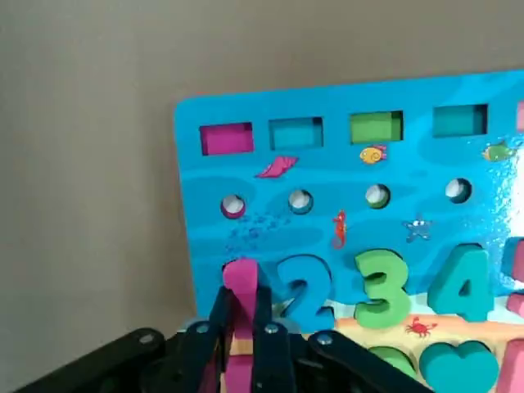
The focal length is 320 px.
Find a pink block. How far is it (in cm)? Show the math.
Pixel: (241, 272)
Edge pixels: (240, 259), (240, 338)
Size in pixels = 338 - 259 = 79 px
True size ≈ 4.0 cm
Distance = focal length × true size / size in pixels = 320 × 4.0 / 79 = 16.2 cm
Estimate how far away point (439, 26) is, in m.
0.154
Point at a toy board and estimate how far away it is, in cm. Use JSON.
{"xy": [372, 196], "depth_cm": 16.7}
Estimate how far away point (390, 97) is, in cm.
15.6
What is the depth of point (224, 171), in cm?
16.4
